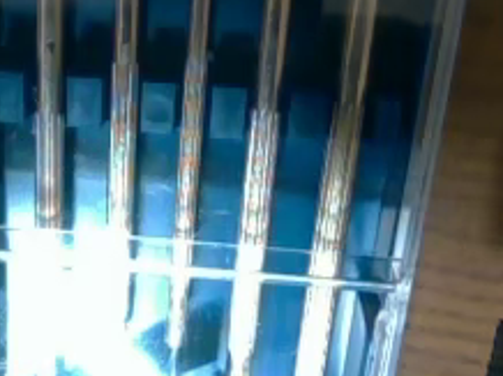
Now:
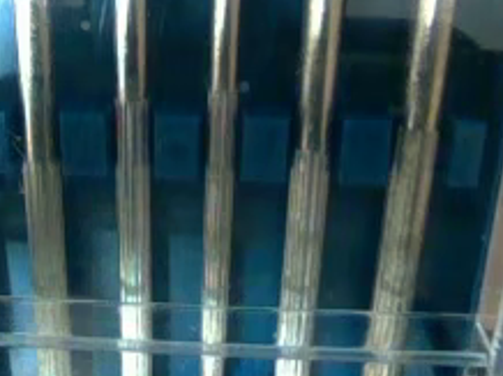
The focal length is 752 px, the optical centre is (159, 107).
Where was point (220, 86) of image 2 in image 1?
moved
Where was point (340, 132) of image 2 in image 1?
moved
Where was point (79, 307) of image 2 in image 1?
moved
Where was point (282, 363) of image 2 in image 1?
moved
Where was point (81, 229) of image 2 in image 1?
moved
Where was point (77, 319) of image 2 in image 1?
moved
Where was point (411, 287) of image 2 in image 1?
moved
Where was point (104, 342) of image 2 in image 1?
moved
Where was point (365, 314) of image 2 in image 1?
moved
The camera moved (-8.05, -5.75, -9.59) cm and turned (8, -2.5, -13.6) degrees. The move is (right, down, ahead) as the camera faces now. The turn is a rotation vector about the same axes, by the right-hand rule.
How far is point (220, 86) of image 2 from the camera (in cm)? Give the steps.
Same point in image 1: it moved, so can't triangulate
Estimated depth ≈ 7.1 cm
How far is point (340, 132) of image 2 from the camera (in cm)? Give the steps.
Same point in image 1: it moved, so can't triangulate
Estimated depth ≈ 7.2 cm
